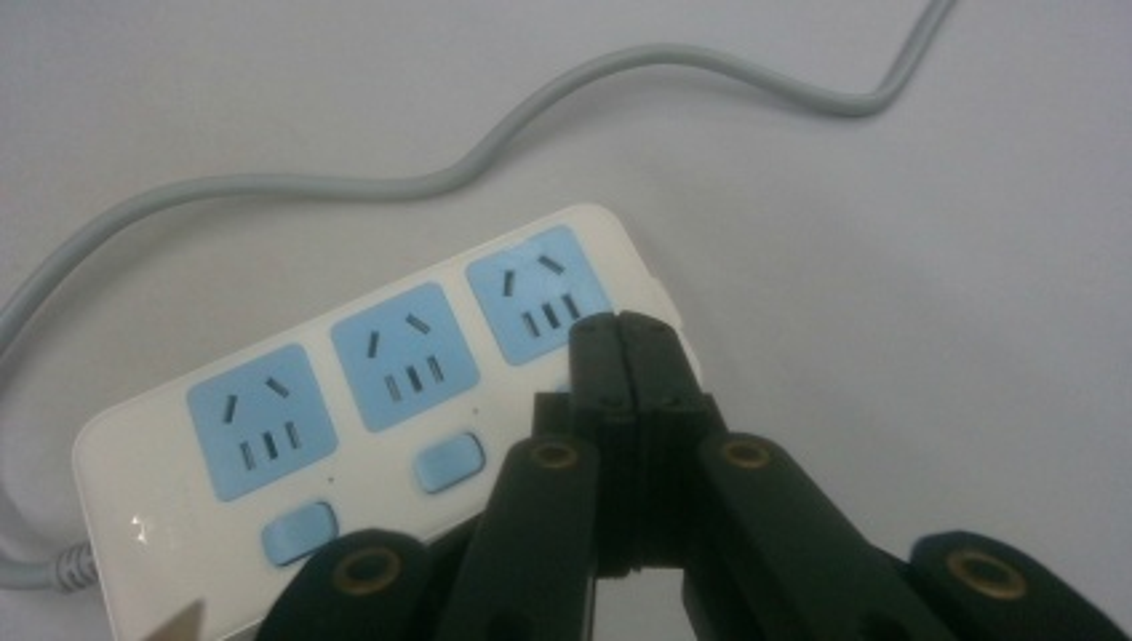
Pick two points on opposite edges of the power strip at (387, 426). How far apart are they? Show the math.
Real span ≈ 16.8 cm
Endpoints: (98, 559), (668, 298)
Apparent span = sqrt((668 - 98)^2 + (559 - 298)^2) = 627 px
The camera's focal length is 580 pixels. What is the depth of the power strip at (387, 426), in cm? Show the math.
Distance from the camera = focal length * real span / apparent span = 580 * 16.8 / 627 = 15.5 cm
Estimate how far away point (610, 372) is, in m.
0.093
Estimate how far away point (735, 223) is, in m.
0.210
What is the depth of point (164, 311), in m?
0.198
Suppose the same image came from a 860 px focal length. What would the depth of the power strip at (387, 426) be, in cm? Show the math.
Distance from the camera = focal length * real span / apparent span = 860 * 16.8 / 627 = 23.0 cm
